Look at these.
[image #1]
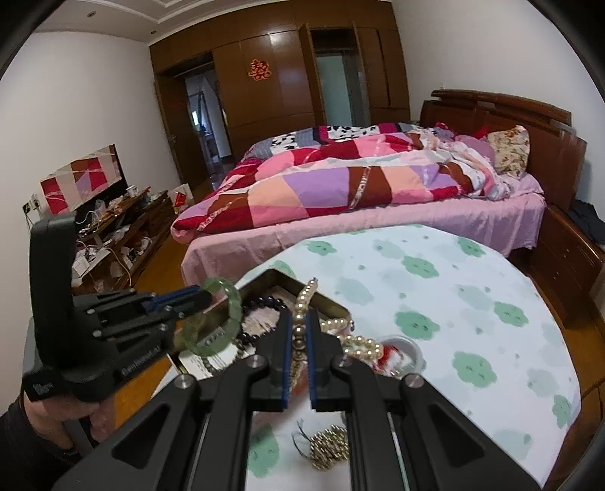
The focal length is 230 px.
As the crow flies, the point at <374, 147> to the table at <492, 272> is 972 mm.
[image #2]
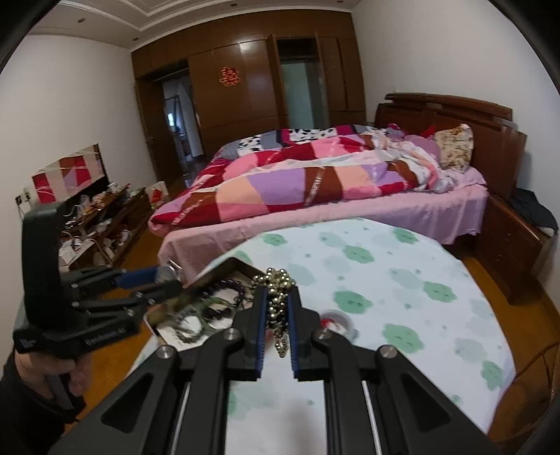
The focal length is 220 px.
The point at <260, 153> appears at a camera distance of 1170 mm.
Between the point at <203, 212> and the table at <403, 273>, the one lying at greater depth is the point at <203, 212>.
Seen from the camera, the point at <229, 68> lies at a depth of 2362 mm.
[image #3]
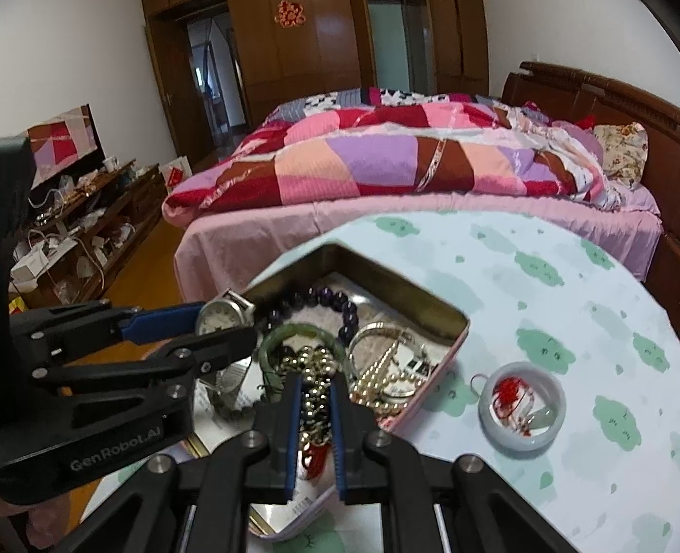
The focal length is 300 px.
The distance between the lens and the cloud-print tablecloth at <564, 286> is 277 mm.
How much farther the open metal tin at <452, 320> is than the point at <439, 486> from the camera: 159 mm.
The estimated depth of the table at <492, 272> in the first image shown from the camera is 297 mm.
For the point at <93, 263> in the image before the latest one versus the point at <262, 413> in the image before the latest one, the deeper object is the point at <93, 263> in the image before the latest one.
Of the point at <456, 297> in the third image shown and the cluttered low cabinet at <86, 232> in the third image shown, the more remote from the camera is the cluttered low cabinet at <86, 232> in the third image shown.
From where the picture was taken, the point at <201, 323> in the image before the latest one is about 305 mm away.
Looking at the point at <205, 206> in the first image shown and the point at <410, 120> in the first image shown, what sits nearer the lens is the point at <205, 206> in the first image shown.
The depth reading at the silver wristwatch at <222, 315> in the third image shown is 159 mm.
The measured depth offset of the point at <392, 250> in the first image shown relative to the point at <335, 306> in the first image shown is 119 mm.
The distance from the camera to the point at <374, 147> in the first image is 1060 mm.
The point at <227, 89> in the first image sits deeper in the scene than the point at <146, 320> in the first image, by 2301 mm.
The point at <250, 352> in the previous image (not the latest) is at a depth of 71 mm.
